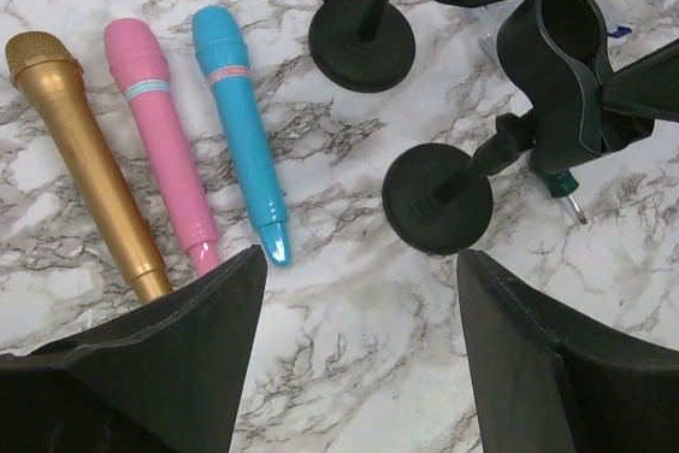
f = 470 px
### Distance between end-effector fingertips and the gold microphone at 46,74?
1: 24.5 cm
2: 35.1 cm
2

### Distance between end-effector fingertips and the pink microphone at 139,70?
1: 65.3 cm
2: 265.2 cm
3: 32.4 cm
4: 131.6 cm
3

